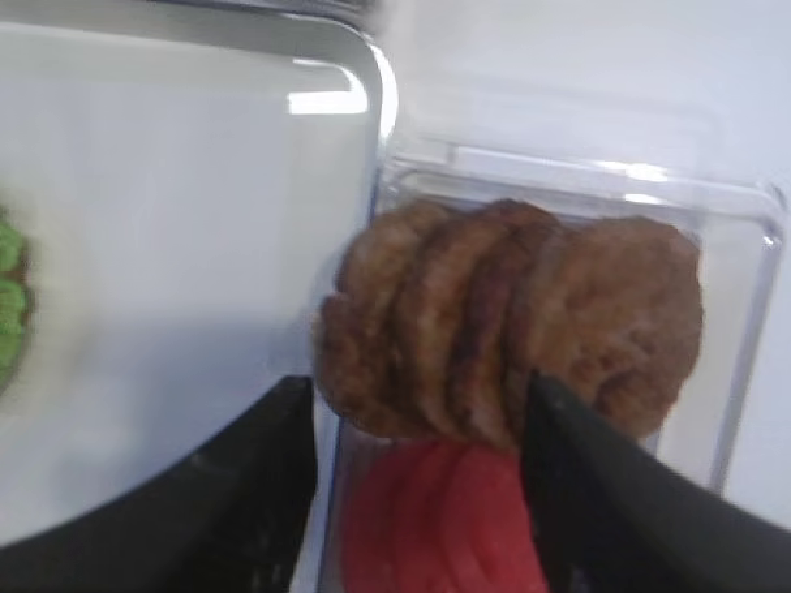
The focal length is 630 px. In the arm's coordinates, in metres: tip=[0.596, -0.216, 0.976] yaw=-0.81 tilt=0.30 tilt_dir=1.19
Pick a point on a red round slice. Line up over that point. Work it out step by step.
Red round slice: at (369, 580)
Spot straight below the gripper: (449, 342)
Offset right in the picture ≈ -0.028 m
Offset up in the picture ≈ -0.091 m
Picture right, in the arm's axes = (cos(yaw), sin(yaw)) = (cos(-0.81), sin(-0.81)) = (0.689, -0.724)
Picture up, in the arm's axes = (-sin(yaw), cos(yaw)) = (0.724, 0.689)
Move = offset right × picture right + offset up × picture up = -0.028 × (0.689, -0.724) + (-0.091) × (0.724, 0.689) = (-0.085, -0.042) m
New position = tip + move = (0.596, -0.216) + (-0.085, -0.042) = (0.511, -0.258) m
Distance to move = √((-0.085)² + (-0.042)²) = 0.095 m
Already lined up (within 0.02 m)? 0.095 ≥ 0.02, so no
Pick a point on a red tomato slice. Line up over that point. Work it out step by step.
Red tomato slice: at (430, 589)
Spot straight below the gripper: (449, 342)
Offset right in the picture ≈ -0.006 m
Offset up in the picture ≈ -0.089 m
Picture right, in the arm's axes = (cos(yaw), sin(yaw)) = (cos(-0.81), sin(-0.81)) = (0.689, -0.724)
Picture up, in the arm's axes = (-sin(yaw), cos(yaw)) = (0.724, 0.689)
Move = offset right × picture right + offset up × picture up = -0.006 × (0.689, -0.724) + (-0.089) × (0.724, 0.689) = (-0.069, -0.057) m
New position = tip + move = (0.596, -0.216) + (-0.069, -0.057) = (0.527, -0.273) m
Distance to move = √((-0.069)² + (-0.057)²) = 0.089 m
Already lined up (within 0.02 m)? 0.089 ≥ 0.02, so no
